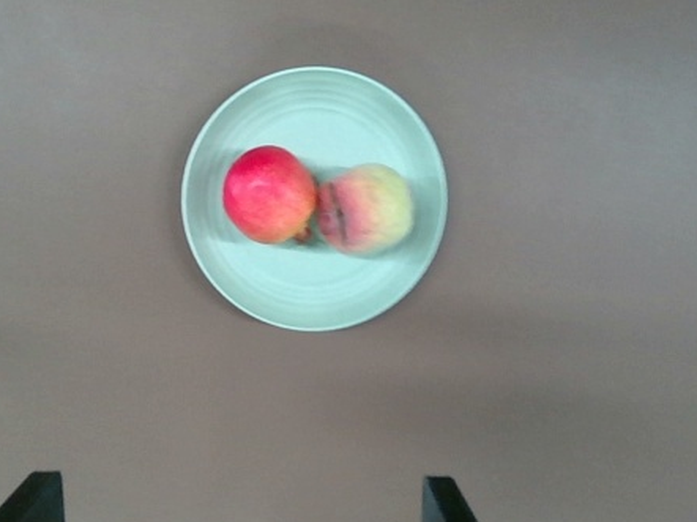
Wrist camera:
If the green plate seen at column 333, row 115 and the fruit seen at column 270, row 190 were each packed in a box cut exactly to size, which box would the green plate seen at column 333, row 115 go into, the smaller box or the bigger box?
1) the smaller box 2) the bigger box
2) the bigger box
Would a photo of the green plate seen at column 333, row 115 taken from the same distance as one of the fruit seen at column 270, row 190 show it smaller?
1) no 2) yes
1) no
